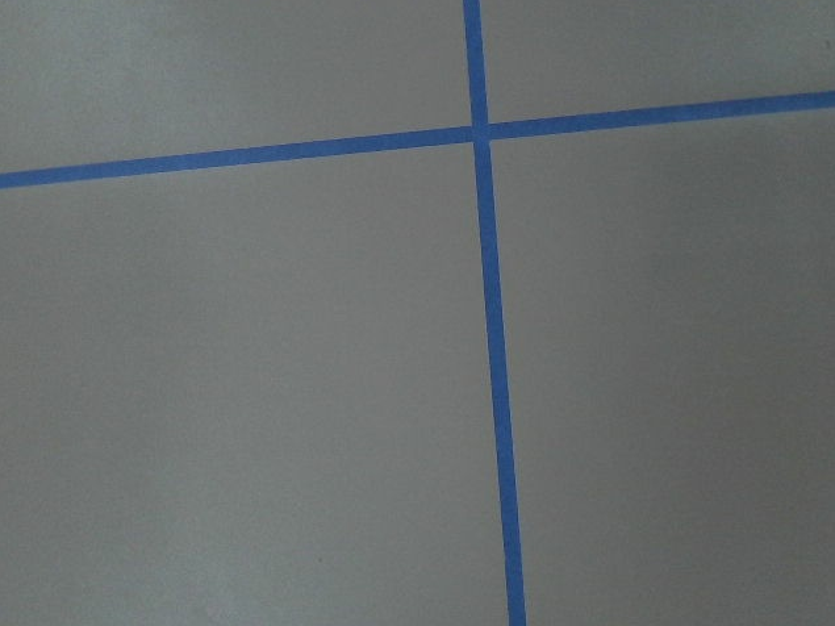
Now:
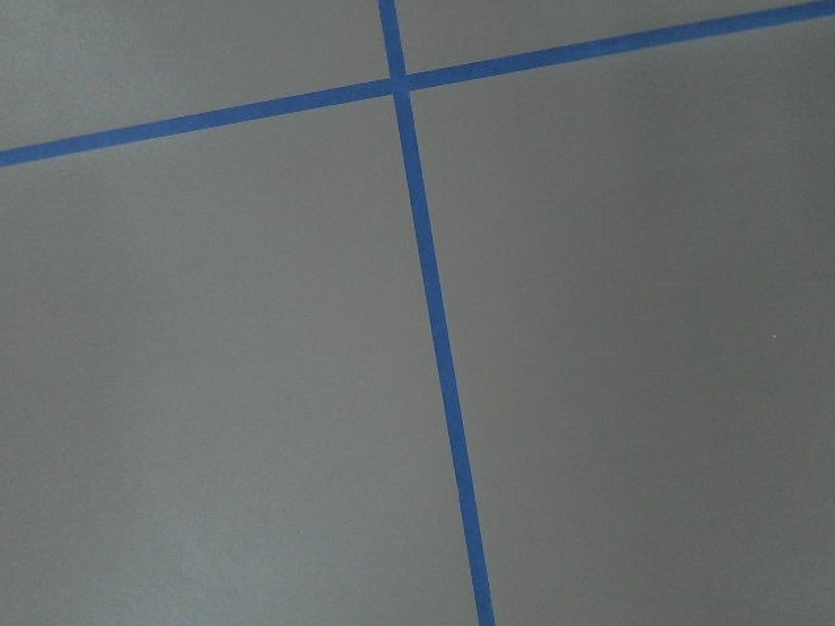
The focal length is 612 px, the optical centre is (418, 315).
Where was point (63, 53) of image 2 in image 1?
[150, 75]
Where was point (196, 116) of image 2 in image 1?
[274, 147]
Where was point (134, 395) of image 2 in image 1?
[180, 422]
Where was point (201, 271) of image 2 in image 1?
[263, 302]
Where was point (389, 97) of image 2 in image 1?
[470, 144]
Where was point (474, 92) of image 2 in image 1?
[556, 146]
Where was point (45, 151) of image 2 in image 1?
[120, 170]
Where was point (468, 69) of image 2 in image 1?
[552, 122]
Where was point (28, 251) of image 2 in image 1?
[91, 267]
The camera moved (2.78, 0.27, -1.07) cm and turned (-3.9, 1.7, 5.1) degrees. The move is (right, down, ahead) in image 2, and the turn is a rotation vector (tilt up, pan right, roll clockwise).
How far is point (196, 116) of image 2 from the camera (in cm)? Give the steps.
In image 1: (274, 147)
Lens distortion: small
Corrected for the turn = (274, 147) rotated by (3.9, -1.7, -5.1) degrees = (235, 115)
Parallax in x = 235 - 196 = 39 px
Pixels from centre = 235 - 418 = -183 px
Depth = (focal length * move right - pixels from centre * move ahead) / parallax = (612 * 2.78 - (-183) * (-1.07)) / 39 = (1701.36 - 195.81) / 39 = 1505.55 / 39 = 38.6 cm
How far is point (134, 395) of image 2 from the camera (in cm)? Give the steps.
In image 1: (180, 422)
Lens distortion: small
Corrected for the turn = (180, 422) rotated by (3.9, -1.7, -5.1) degrees = (170, 402)
Parallax in x = 170 - 134 = 36 px
Pixels from centre = 170 - 418 = -248 px
Depth = (focal length * move right - pixels from centre * move ahead) / parallax = (612 * 2.78 - (-248) * (-1.07)) / 36 = (1701.36 - 265.36) / 36 = 1436 / 36 = 39.9 cm
